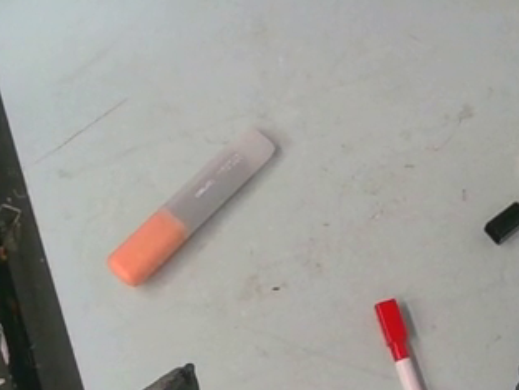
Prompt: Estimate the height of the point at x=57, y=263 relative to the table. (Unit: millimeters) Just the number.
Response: 0

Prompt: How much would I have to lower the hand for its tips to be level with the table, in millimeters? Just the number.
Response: 242

